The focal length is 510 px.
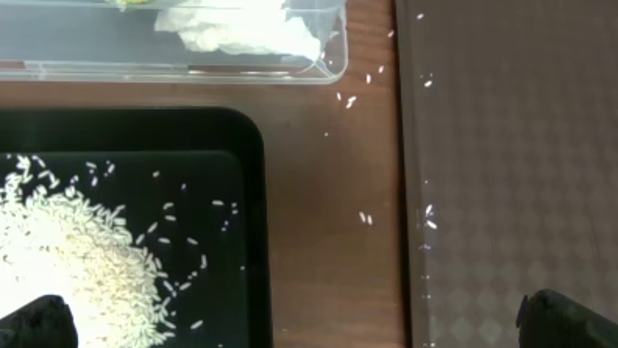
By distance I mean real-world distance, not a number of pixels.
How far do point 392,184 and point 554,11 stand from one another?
21.6 cm

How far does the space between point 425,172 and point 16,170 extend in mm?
257

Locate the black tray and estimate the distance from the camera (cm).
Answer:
(214,174), 31.7 cm

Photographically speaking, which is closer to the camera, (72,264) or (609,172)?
(72,264)

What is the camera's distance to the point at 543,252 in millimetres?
334

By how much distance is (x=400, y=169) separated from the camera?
341mm

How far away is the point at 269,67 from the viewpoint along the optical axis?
0.345 metres

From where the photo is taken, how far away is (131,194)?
12.00 inches

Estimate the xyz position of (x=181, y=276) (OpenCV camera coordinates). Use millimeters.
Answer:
(-73, 59, 292)

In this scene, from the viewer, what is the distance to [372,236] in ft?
1.056

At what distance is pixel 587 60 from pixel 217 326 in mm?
340

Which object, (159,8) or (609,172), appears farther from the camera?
(609,172)

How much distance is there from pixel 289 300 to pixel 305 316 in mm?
13

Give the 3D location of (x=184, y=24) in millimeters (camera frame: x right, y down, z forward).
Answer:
(-75, -91, 300)

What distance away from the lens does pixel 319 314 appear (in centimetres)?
30.0

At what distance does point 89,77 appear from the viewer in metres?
0.328

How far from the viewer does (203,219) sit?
12.05 inches

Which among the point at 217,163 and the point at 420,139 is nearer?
the point at 217,163
